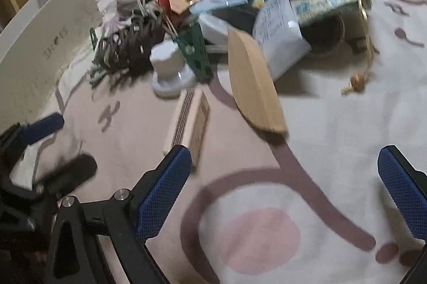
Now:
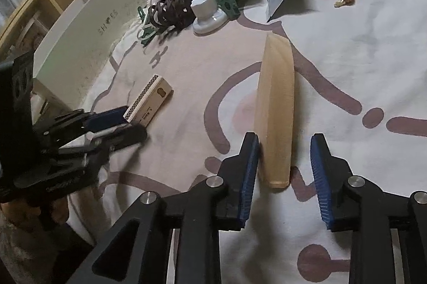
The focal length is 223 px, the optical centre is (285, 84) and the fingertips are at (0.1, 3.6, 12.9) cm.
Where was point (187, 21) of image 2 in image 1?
[145, 66]
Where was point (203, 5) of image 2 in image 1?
[166, 62]
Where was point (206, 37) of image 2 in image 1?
[168, 104]
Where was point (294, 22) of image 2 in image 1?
[289, 110]
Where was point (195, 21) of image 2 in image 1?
[155, 77]
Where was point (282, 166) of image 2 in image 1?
out of view
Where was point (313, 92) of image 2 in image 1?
[318, 224]
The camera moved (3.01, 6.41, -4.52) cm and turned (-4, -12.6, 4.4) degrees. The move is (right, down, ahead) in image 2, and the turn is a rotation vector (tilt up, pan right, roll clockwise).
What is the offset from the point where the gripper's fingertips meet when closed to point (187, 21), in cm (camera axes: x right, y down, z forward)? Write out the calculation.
Match in image 1: (145, 66)
Lens distortion: too large to triangulate
Depth: about 28.7 cm
Right of the camera: about -13.9 cm
Down from the camera: about -8.9 cm
Offset = (right, down, depth) - fingertips = (-13.9, -8.9, 28.7) - (0.1, 3.6, 12.9) = (-14.0, -12.5, 15.8) cm
Between the fingers? no
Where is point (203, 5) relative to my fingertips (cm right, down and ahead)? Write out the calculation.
Match in image 1: (166, 62)
Lens distortion: too large to triangulate
Depth: about 23.0 cm
Right of the camera: about -9.2 cm
Down from the camera: about -9.0 cm
Offset = (right, down, depth) - fingertips = (-9.2, -9.0, 23.0) - (0.1, 3.6, 12.9) = (-9.3, -12.6, 10.1) cm
Between the fingers? no
